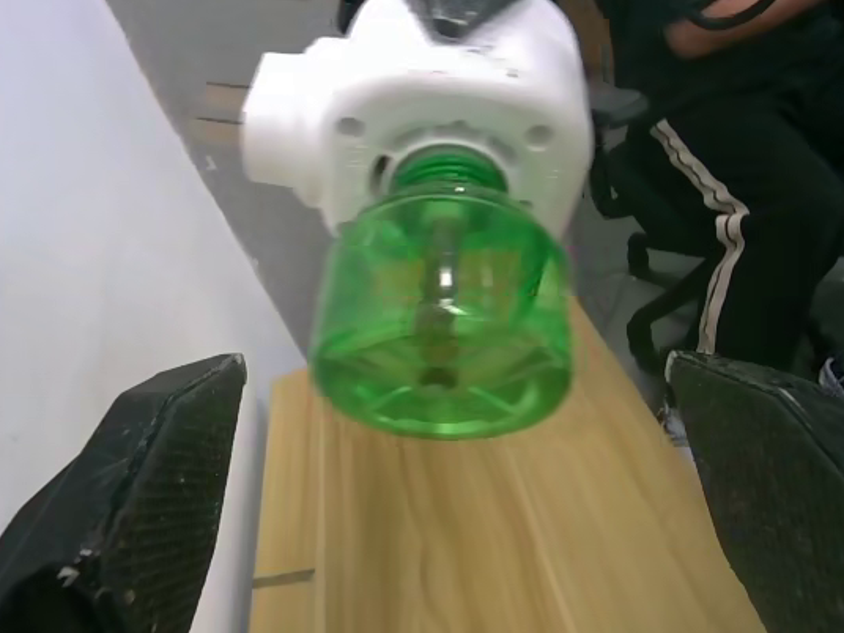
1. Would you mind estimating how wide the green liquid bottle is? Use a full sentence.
The real width of the green liquid bottle is roughly 42 millimeters.
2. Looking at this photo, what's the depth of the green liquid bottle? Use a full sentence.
From the lens, the green liquid bottle is about 97 millimeters away.
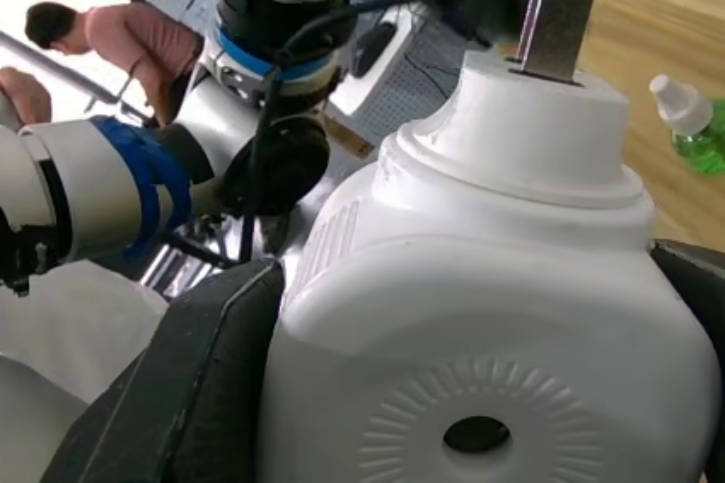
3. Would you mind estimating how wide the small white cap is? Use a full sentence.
The real width of the small white cap is roughly 25 millimeters.
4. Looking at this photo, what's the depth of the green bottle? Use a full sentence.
From the lens, the green bottle is about 409 millimeters away.
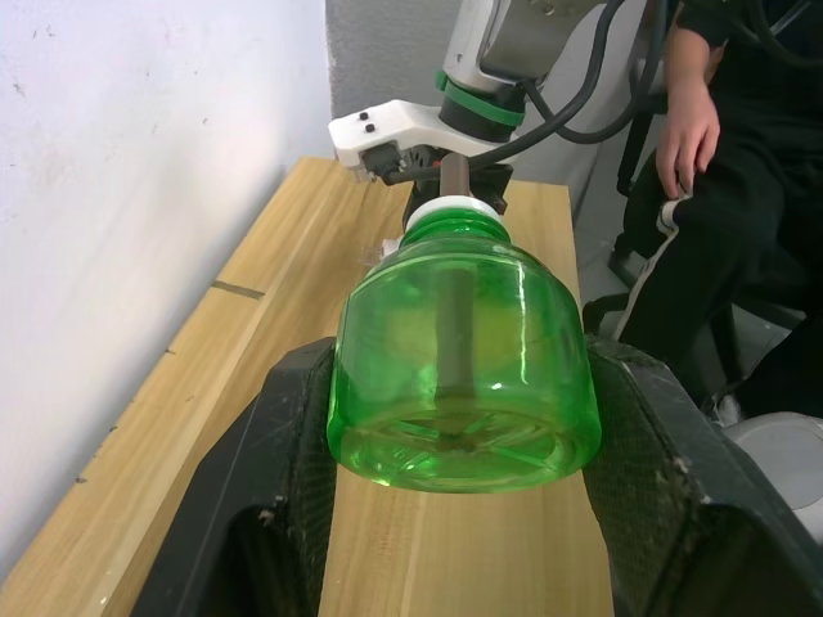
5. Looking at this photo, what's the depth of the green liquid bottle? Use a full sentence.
From the lens, the green liquid bottle is about 68 millimeters away.
